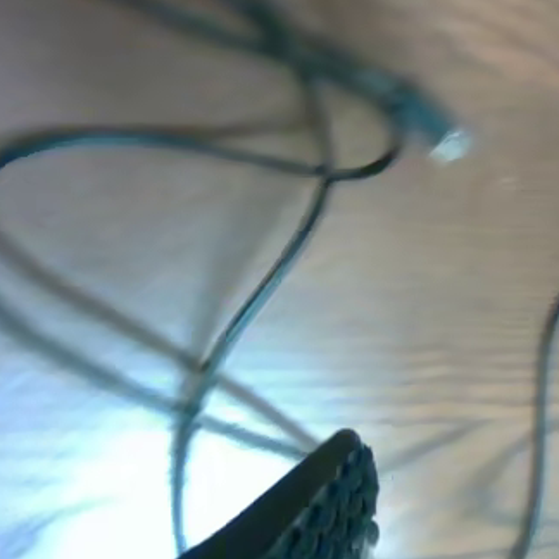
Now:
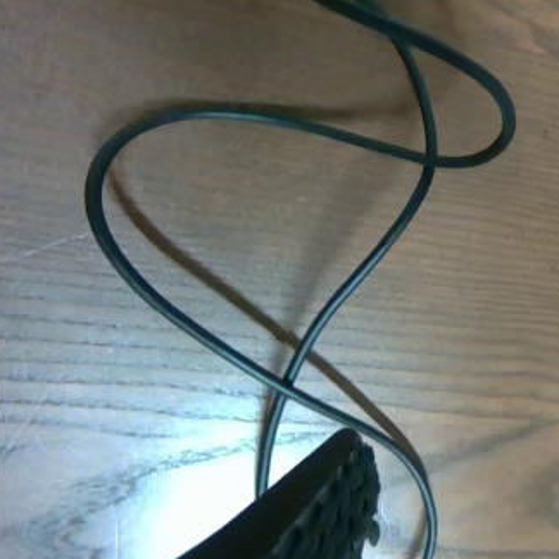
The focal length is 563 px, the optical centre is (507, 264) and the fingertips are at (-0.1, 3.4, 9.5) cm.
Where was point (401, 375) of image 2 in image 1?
[320, 391]
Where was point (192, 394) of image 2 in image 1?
[89, 434]
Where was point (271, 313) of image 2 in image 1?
[173, 340]
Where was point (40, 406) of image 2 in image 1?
out of view
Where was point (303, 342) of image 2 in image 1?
[211, 368]
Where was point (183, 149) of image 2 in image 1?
[61, 178]
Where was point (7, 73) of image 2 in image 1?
out of view
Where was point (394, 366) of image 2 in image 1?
[312, 383]
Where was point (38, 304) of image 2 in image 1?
out of view
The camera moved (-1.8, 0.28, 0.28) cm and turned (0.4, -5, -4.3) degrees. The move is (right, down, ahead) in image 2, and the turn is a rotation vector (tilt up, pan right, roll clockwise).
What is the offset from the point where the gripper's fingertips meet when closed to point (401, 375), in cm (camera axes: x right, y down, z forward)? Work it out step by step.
Same point in image 1: (320, 391)
Lens distortion: small
With the camera's turn undone = (320, 391) rotated by (-0.4, 5, 4.3) degrees = (364, 380)
Parallax in x = 364 − 401 = -37 px
Pixels from centre = 364 − 507 = -143 px
Depth = (focal length × move right − pixels from centre × move ahead) / parallax = (563 × (-1.8) − (-143) × 0.28) / (-37) = (-1013.4 − (-40.04)) / (-37) = -973.36 / (-37) = 26.3 cm
Right of the camera = (x − centre x) × depth / focal length = (401 − 507) × 26.3 / 563 = -5.0 cm
Down from the camera = (y − centre y) × depth / focal length = (375 − 264) × 26.3 / 563 = 5.2 cm
From the fingertips = (right, down, depth) − fingertips = (-5.0, 5.2, 26.3) − (-0.1, 3.4, 9.5) = (-4.9, 1.8, 16.8) cm
Would closing now pinch that exact spot? no
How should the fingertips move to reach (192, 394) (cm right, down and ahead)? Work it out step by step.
Same point in image 1: (89, 434)
Lens distortion: small
With the camera's turn undone = (89, 434) rotated by (-0.4, 5, 4.3) degrees = (149, 400)
Parallax in x = 149 − 192 = -43 px
Pixels from centre = 149 − 507 = -358 px
Depth = (focal length × move right − pixels from centre × move ahead) / parallax = (563 × (-1.8) − (-358) × 0.28) / (-43) = (-1013.4 − (-100.24)) / (-43) = -913.16 / (-43) = 21.2 cm
Right of the camera = (x − centre x) × depth / focal length = (192 − 507) × 21.2 / 563 = -11.9 cm
Down from the camera = (y − centre y) × depth / focal length = (394 − 264) × 21.2 / 563 = 4.9 cm
From the fingertips = (right, down, depth) − fingertips = (-11.9, 4.9, 21.2) − (-0.1, 3.4, 9.5) = (-11.8, 1.5, 11.7) cm
Would closing now pinch that exact spot? no
